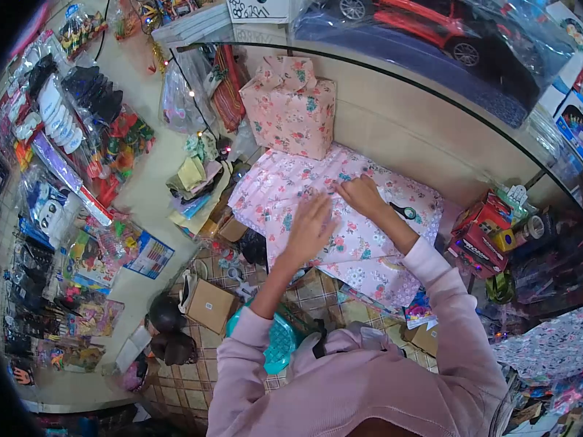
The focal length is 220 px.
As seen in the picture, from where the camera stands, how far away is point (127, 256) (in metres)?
0.883

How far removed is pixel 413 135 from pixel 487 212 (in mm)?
247

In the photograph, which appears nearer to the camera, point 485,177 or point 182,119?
point 485,177

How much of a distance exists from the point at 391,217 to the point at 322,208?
14.5cm

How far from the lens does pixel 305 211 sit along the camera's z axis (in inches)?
17.98

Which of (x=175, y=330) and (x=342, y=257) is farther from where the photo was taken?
(x=175, y=330)

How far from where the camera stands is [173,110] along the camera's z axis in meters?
0.633

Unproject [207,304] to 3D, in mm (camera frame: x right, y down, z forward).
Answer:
(-521, 518, 1231)

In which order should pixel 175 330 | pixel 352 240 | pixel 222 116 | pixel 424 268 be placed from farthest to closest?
pixel 175 330 → pixel 222 116 → pixel 352 240 → pixel 424 268

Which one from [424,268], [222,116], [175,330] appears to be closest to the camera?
[424,268]

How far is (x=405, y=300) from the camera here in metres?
0.449

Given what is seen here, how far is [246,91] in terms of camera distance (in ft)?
1.513

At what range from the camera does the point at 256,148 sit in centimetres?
69.6

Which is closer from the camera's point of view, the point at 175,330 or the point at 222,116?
the point at 222,116

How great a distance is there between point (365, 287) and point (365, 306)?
98.6 centimetres

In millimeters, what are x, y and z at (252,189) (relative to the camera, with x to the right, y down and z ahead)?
(-103, -75, 584)

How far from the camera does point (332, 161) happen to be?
59.4 centimetres

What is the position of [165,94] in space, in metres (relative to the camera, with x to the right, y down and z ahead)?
(-0.450, -0.423, 0.598)

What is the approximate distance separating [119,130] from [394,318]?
174.4 cm

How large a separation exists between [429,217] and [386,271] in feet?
0.614

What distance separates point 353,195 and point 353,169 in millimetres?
140

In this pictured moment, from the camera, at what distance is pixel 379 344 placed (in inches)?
15.63

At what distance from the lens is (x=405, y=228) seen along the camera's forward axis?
1.364 feet
